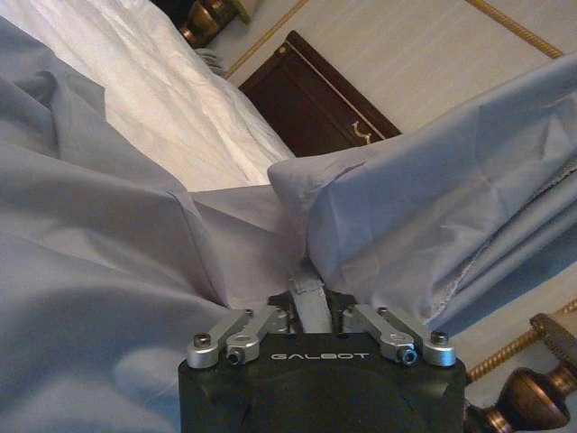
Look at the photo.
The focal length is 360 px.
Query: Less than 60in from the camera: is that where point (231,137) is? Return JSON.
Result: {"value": true}
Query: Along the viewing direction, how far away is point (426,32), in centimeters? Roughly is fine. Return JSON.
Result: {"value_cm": 201}
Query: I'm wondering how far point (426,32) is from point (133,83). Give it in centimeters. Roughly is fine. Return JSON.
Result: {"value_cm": 192}
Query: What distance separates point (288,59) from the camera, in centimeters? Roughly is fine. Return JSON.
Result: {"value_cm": 228}
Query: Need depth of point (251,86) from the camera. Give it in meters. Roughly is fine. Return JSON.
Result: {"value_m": 2.34}
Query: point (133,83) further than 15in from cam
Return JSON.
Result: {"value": true}
